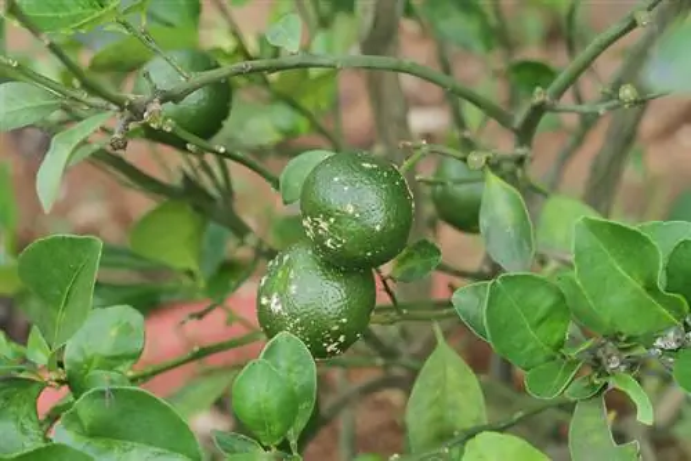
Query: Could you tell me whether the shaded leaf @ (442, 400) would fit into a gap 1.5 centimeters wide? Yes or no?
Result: No
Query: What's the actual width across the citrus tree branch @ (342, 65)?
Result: 0.4 centimeters wide.
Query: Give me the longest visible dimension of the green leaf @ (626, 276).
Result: Somewhere around 4.5 centimeters.
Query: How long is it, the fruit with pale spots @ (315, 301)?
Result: I'd put the fruit with pale spots @ (315, 301) at 4.1 centimeters.
